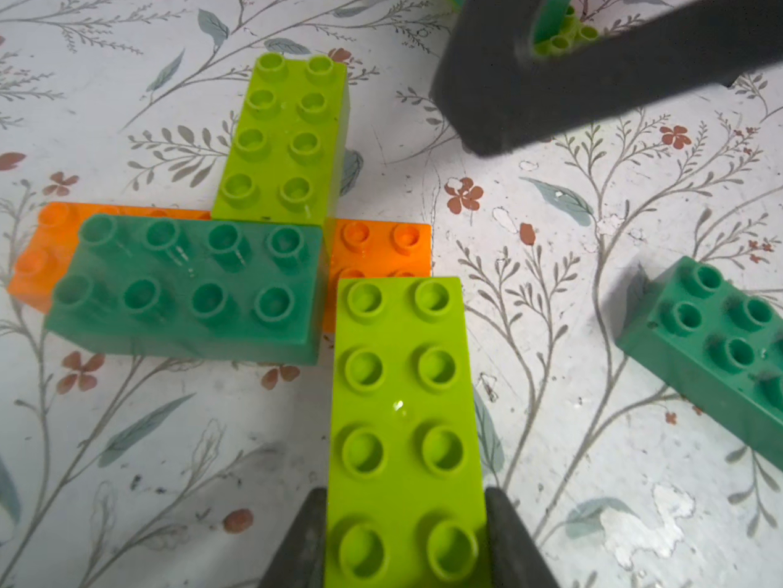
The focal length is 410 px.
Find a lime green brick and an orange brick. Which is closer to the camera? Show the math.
Lime green brick: at (406, 513), depth ~ 7.9 cm
Orange brick: at (44, 260), depth ~ 11.9 cm
Comparison: 7.9 < 11.9
Answer: lime green brick
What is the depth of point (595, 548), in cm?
11.4
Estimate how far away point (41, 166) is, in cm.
16.1
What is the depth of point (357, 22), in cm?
20.3
